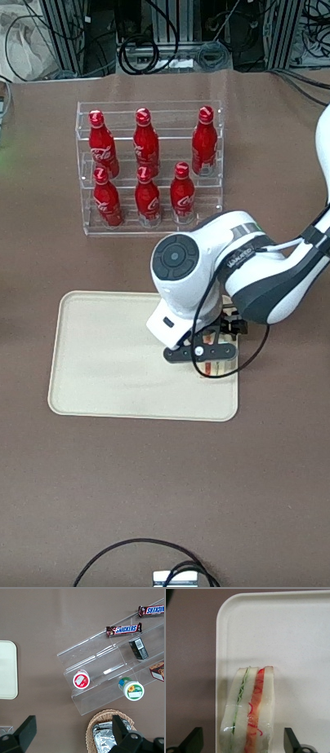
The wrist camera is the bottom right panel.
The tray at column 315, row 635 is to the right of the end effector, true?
Yes.

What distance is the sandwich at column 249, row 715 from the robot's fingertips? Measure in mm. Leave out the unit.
26

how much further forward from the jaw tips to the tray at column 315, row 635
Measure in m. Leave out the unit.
0.035

